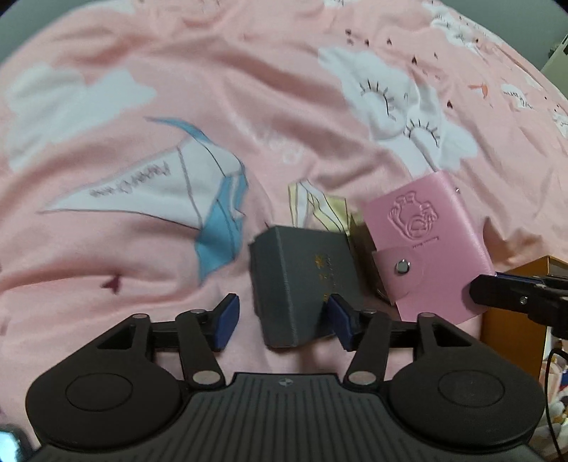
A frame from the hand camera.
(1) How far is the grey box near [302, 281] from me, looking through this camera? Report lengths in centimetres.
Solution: Close to 13.6 cm.
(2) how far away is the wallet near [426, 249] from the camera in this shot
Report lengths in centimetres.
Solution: About 14.9 cm from the camera.
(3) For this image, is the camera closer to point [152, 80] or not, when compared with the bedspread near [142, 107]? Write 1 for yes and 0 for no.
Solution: 0
